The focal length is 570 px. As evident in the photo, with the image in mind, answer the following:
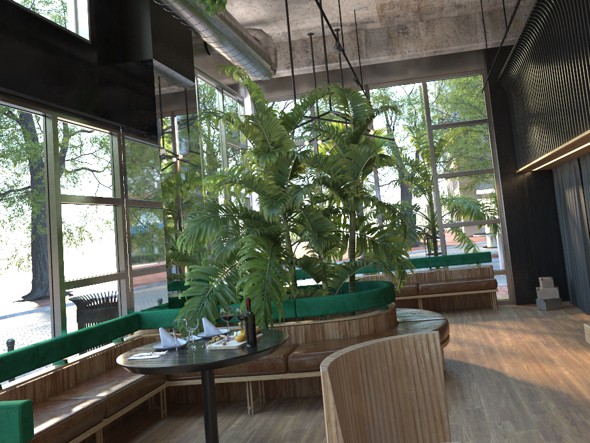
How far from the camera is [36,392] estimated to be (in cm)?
415

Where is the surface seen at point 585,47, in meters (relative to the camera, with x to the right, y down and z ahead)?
(2.44, -1.45, 4.47)

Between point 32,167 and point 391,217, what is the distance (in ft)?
19.6

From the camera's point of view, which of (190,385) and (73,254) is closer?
(73,254)

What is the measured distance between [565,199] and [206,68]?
5371 millimetres

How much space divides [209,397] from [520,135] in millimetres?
6117

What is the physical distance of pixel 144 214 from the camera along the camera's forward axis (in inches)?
222

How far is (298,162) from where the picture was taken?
18.9ft

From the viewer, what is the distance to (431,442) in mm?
1546

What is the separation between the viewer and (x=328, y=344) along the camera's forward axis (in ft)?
16.0

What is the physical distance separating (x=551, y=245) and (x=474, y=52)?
3.32 meters

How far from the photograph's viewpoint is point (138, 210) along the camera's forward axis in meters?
5.65

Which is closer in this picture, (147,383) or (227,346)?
(227,346)

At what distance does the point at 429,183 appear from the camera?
9133mm

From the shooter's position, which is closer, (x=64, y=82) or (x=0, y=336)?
(x=0, y=336)

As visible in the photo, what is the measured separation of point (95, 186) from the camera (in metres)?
5.33

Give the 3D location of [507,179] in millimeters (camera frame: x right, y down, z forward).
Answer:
(3321, -641, 8627)

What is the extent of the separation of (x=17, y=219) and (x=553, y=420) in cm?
403

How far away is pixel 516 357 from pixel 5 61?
5.12 meters

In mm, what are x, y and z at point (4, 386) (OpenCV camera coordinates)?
(-1860, 1049, 3956)

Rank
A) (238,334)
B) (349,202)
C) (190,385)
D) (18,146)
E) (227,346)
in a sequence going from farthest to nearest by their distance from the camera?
(349,202), (190,385), (18,146), (238,334), (227,346)

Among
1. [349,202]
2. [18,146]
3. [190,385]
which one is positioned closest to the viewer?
[18,146]

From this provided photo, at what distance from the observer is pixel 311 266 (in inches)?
222
